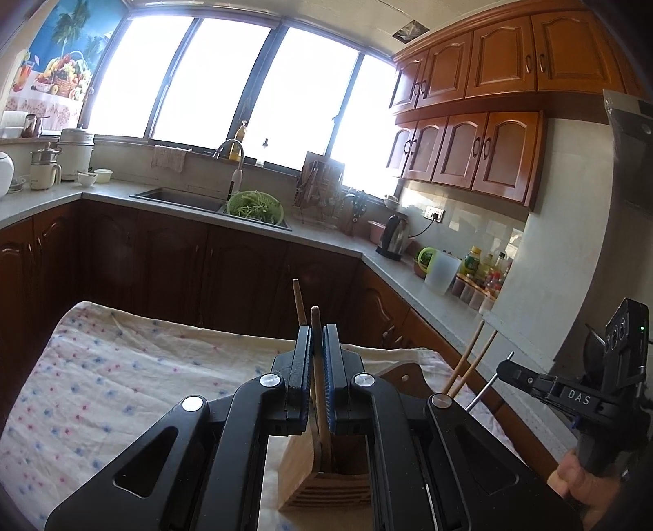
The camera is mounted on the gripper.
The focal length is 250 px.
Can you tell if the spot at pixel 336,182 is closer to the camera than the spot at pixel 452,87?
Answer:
Nope.
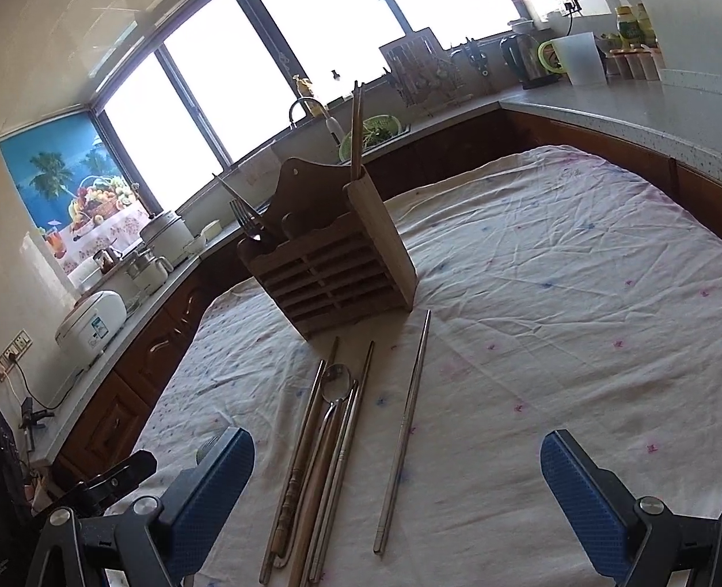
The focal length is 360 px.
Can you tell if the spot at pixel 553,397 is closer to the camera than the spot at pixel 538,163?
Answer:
Yep.
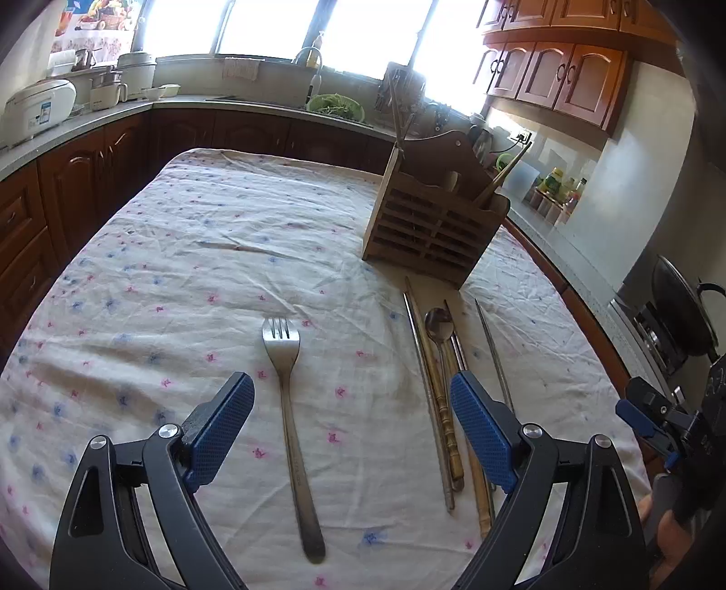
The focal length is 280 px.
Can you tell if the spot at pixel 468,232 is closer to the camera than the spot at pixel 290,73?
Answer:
Yep.
